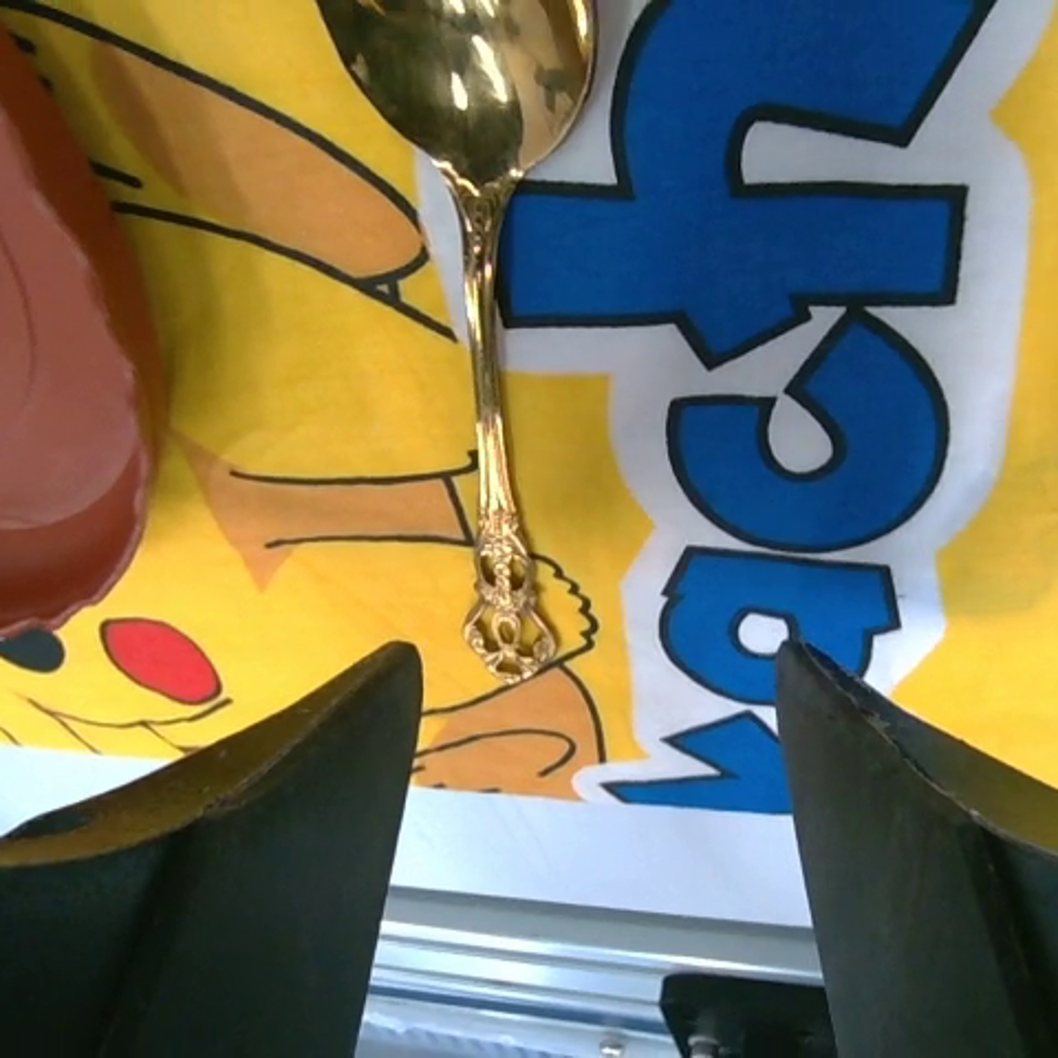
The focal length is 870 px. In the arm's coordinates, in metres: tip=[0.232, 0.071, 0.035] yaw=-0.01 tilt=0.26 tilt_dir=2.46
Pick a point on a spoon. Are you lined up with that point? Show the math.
Spoon: at (481, 82)
Where the gripper would land: (621, 566)
Gap right in the image ≈ -0.018 m
Gap up in the image ≈ 0.085 m
Image right, in the arm's axes = (cos(yaw), sin(yaw)) = (cos(-0.01), sin(-0.01)) = (1.000, -0.010)
Image up, in the arm's axes = (-sin(yaw), cos(yaw)) = (0.010, 1.000)
Move = gap right × image right + gap up × image up = -0.018 × (1.000, -0.010) + 0.085 × (0.010, 1.000) = (-0.017, 0.085) m
Target = tip + move = (0.232, 0.071) + (-0.017, 0.085) = (0.215, 0.156) m
Length of the move = √((-0.017)² + 0.085²) = 0.087 m
Lined up (within 0.02 m)? 0.087 ≥ 0.02, so no
